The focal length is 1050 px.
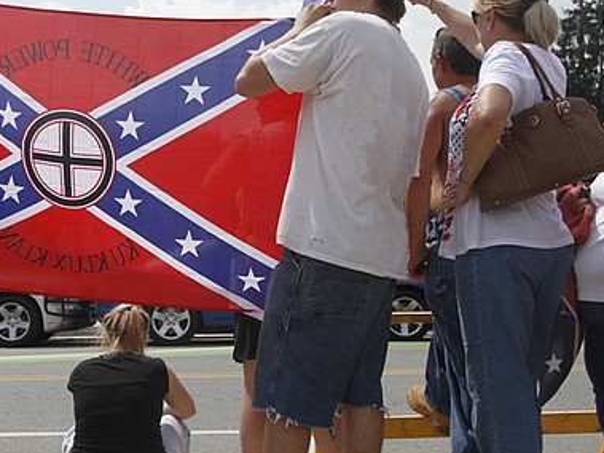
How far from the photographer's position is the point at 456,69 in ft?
15.1

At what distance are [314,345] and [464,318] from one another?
697mm

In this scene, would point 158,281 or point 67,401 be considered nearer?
point 158,281

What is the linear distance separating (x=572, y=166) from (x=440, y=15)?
3.31ft

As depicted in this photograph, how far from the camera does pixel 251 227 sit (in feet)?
15.5

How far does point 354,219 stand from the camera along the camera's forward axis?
3513mm

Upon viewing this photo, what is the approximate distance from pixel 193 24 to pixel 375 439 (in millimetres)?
2117

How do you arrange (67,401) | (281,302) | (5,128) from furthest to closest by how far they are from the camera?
(67,401) > (5,128) > (281,302)

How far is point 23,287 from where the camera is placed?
4.58m

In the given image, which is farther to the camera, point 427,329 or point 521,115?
point 427,329

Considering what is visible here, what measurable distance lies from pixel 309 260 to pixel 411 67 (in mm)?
759

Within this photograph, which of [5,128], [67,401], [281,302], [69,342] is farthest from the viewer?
[69,342]

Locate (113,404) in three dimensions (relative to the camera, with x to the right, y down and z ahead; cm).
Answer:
(-82, 78, 453)

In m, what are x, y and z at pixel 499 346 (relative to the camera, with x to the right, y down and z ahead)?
(0.70, 0.43, 3.84)

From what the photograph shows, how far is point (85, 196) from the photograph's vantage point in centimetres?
460

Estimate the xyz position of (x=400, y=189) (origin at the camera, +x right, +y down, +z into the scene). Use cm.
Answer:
(33, -13, 368)

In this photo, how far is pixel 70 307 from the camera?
1578cm

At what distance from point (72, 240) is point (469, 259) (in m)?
1.75

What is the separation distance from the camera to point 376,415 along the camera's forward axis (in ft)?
12.5

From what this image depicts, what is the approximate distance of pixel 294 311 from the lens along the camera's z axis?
3494 mm

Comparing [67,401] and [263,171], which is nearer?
[263,171]

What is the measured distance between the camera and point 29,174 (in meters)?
4.54

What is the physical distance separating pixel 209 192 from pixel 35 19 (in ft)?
3.64
